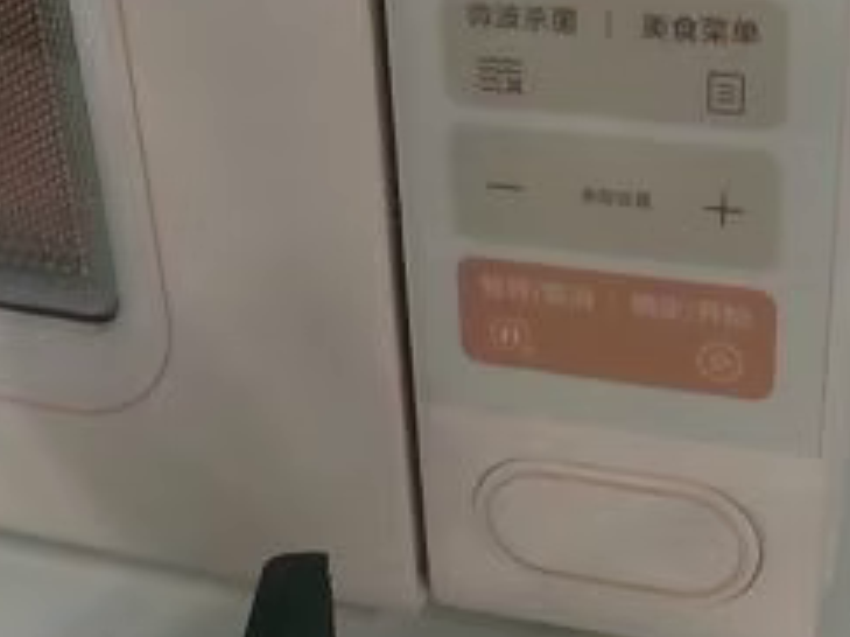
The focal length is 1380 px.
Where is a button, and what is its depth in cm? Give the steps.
Location: (638, 533)
Opposite edges: (478, 506), (761, 553)
Apparent span = sqrt((761 - 478)^2 + (553 - 506)^2) = 287 px
Real span ≈ 5.6 cm
Depth = focal length * real span / apparent span = 1380 * 5.6 / 287 = 26.9 cm
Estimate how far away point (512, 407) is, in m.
0.263
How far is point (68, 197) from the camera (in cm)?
28.1
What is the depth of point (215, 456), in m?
0.292
